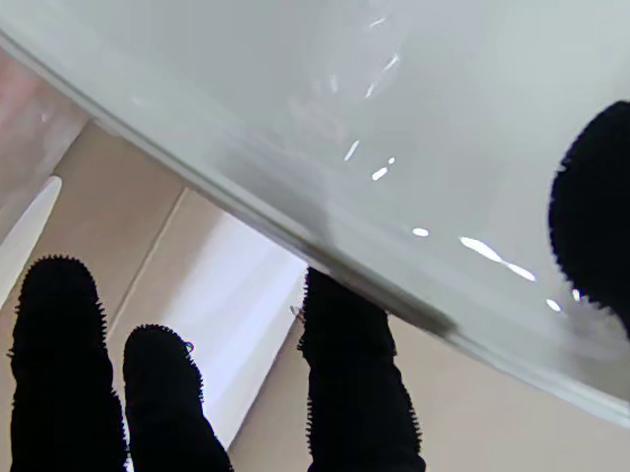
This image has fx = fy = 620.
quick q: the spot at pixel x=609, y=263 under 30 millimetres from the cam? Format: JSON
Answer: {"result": false}
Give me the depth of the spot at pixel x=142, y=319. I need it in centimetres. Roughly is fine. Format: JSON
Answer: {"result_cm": 29}
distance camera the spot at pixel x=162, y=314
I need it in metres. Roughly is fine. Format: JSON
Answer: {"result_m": 0.29}
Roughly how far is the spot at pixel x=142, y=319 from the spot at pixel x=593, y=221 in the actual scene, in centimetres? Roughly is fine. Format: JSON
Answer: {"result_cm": 25}
